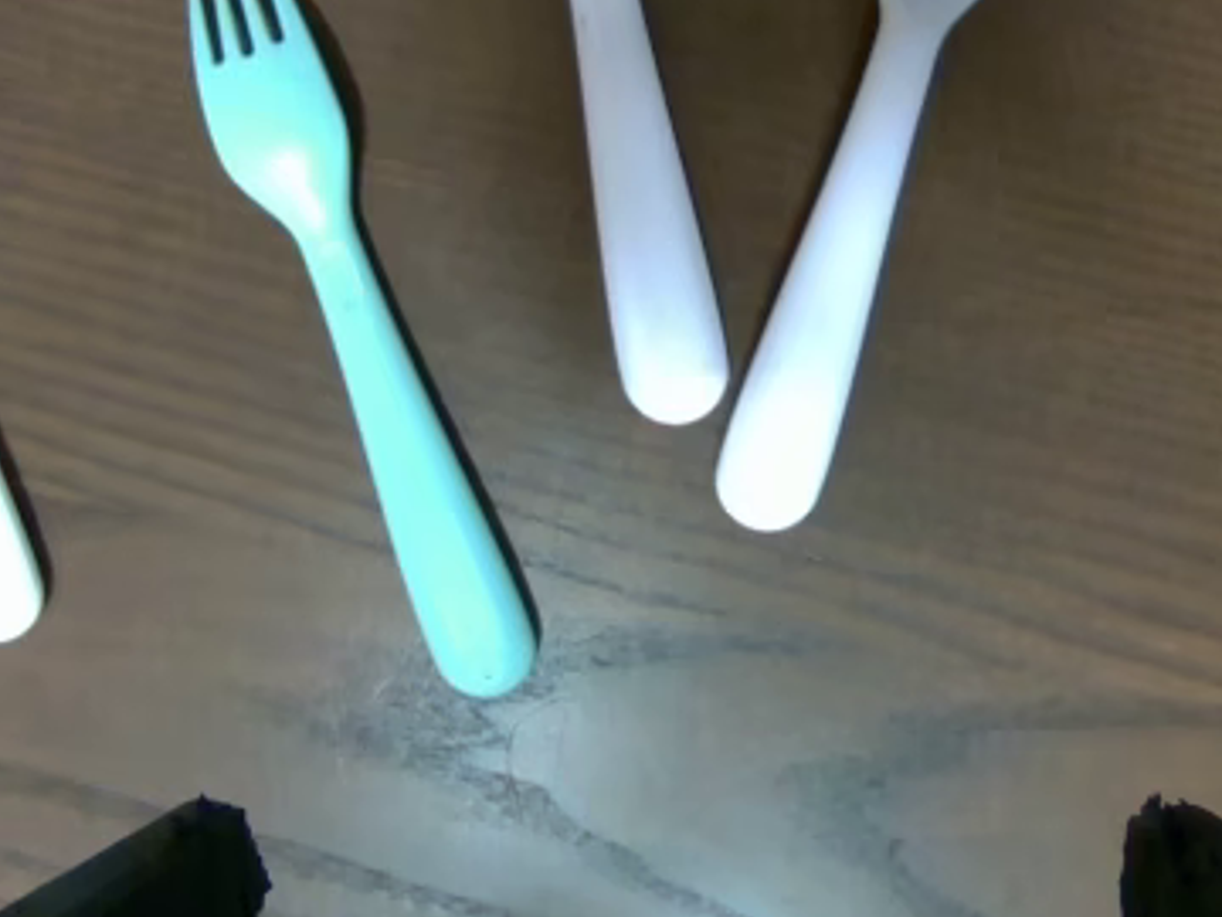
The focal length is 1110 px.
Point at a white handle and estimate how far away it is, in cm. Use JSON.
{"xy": [789, 416], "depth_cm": 22.7}
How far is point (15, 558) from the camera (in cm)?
23.2
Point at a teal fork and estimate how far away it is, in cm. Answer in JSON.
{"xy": [276, 120], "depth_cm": 21.2}
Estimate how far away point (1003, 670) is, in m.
0.241
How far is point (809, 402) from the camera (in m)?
0.226
